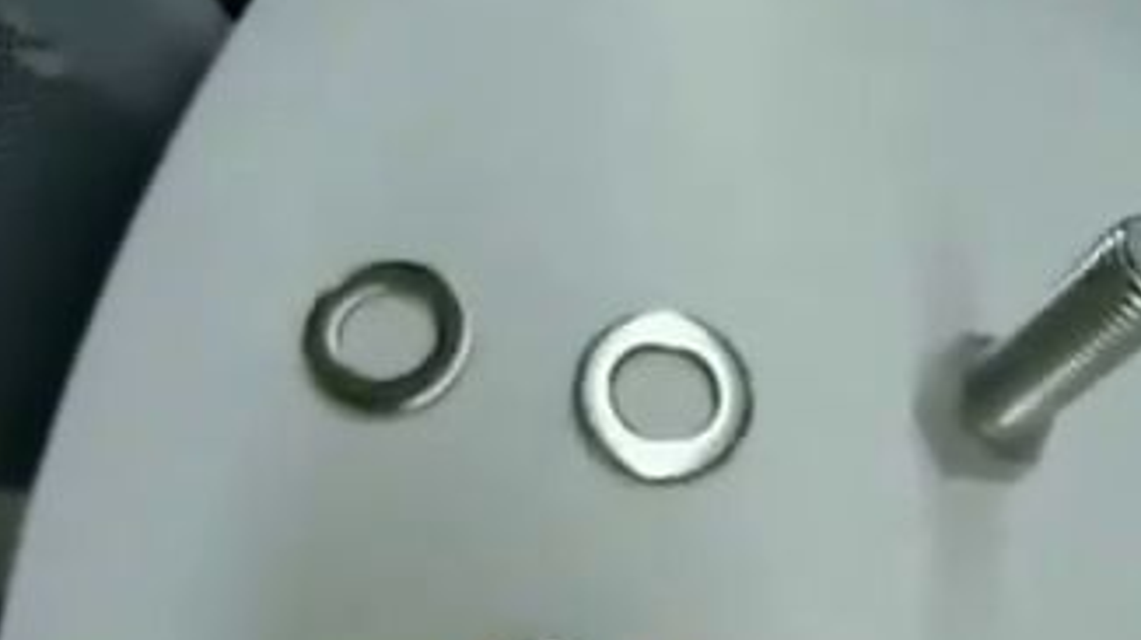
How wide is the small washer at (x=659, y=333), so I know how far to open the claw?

Maybe 3.5 cm.

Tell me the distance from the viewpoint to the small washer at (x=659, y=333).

15.3 cm or so.

